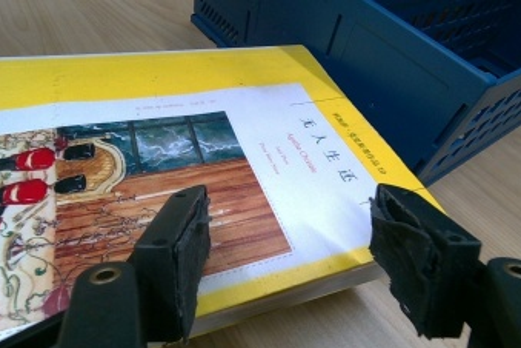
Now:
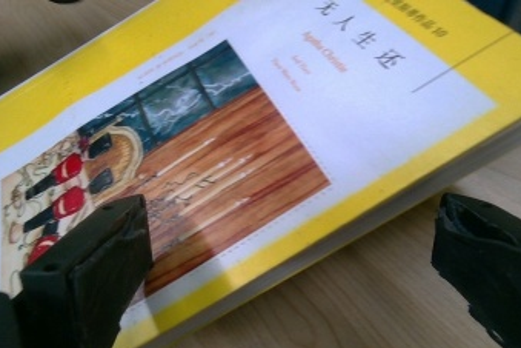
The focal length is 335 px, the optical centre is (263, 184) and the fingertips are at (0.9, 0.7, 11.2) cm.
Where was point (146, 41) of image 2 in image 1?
[151, 80]
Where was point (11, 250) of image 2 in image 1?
out of view
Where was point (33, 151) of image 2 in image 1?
out of view
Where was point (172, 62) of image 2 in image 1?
[172, 109]
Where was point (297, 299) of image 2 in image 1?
out of view
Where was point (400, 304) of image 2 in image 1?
out of view
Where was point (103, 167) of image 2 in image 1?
[78, 172]
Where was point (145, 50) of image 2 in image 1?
[148, 87]
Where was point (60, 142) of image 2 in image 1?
[32, 132]
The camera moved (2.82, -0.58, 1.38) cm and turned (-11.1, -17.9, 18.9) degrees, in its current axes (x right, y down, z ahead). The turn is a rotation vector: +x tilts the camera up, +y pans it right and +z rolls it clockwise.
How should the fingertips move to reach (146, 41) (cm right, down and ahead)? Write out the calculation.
Same point in image 1: (151, 80)
Lens distortion: small
Without the rotation = (151, 80) rotated by (11.1, 17.9, -18.9) degrees = (216, 41)
Disparity in x = 216 − 146 = 70 px
Pixels from centre = 216 − 263 = -47 px
Depth = (focal length × move right − pixels from centre × move ahead) ÷ disparity = (335 × 2.82 − (-47) × 1.38) ÷ 70 = (944.7 − (-64.86)) ÷ 70 = 1009.56 ÷ 70 = 14.4 cm
Right of the camera = (x − centre x) × depth ÷ focal length = (146 − 263) × 14.4 ÷ 335 = -5.0 cm
Down from the camera = (y − centre y) × depth ÷ focal length = (41 − 184) × 14.4 ÷ 335 = -6.1 cm
Offset = (right, down, depth) − fingertips = (-5.0, -6.1, 14.4) − (0.9, 0.7, 11.2) = (-5.9, -6.8, 3.2) cm
If I closed now, would that point be between the fingertips? no
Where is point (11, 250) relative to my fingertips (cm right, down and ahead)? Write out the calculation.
Same point in image 1: out of view, so can't triangulate
Depth ≈ 11.3 cm
Right of the camera = (x − centre x) × depth ÷ focal length = (11 − 263) × 11.3 ÷ 335 = -8.5 cm
Down from the camera = (y − centre y) × depth ÷ focal length = (250 − 184) × 11.3 ÷ 335 = 2.2 cm
Offset = (right, down, depth) − fingertips = (-8.5, 2.2, 11.3) − (0.9, 0.7, 11.2) = (-9.4, 1.5, 0.1) cm
If I closed now, would that point be between the fingertips? no
